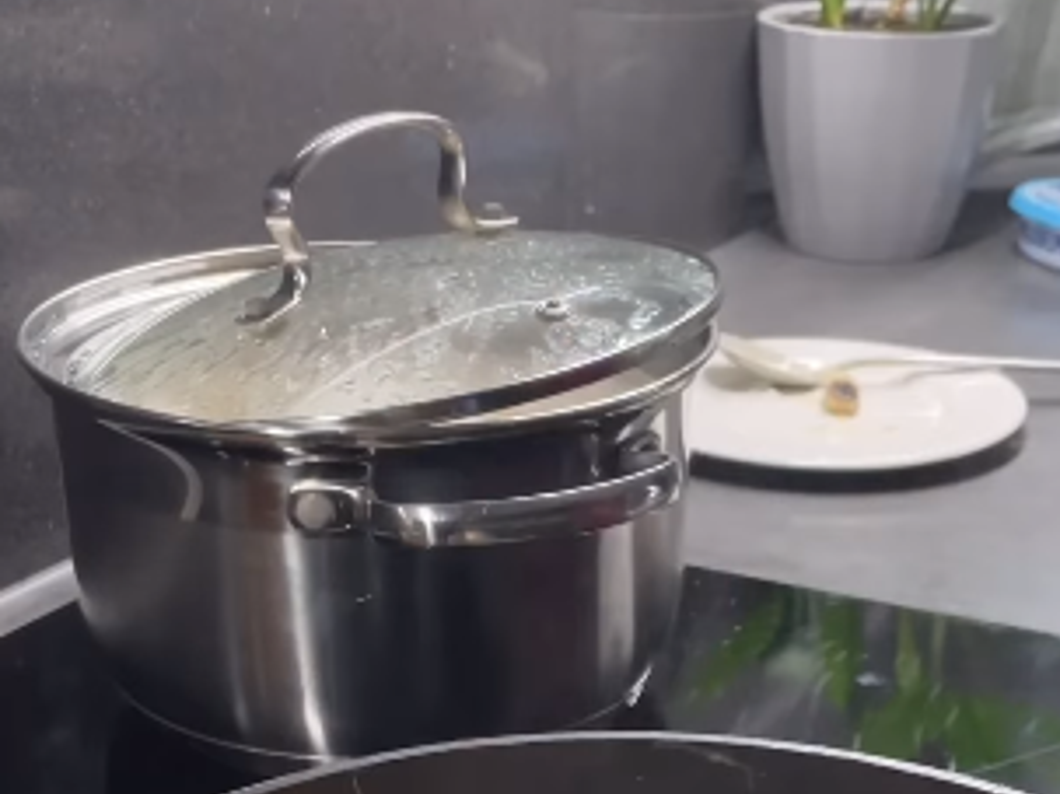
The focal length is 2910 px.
<question>The spoon seen at (x=834, y=372) — depth?
A. 1.38 m
B. 0.64 m</question>
<answer>A. 1.38 m</answer>
<question>Give the true size of the pot glass lid seen at (x=400, y=320) along its longest axis.
A. 0.23 m
B. 0.38 m
C. 0.14 m</question>
<answer>A. 0.23 m</answer>
<question>What's the actual width across the stainless steel pot seen at (x=376, y=473)?
A. 0.09 m
B. 0.06 m
C. 0.14 m
D. 0.21 m</question>
<answer>D. 0.21 m</answer>
<question>How wide must the gripper open to fit around the white ceramic planter seen at (x=872, y=131)?
A. 0.13 m
B. 0.06 m
C. 0.24 m</question>
<answer>A. 0.13 m</answer>
<question>From the white ceramic plate seen at (x=869, y=431), how far is the white ceramic planter seen at (x=872, y=131)?
A. 0.31 m
B. 0.17 m</question>
<answer>A. 0.31 m</answer>
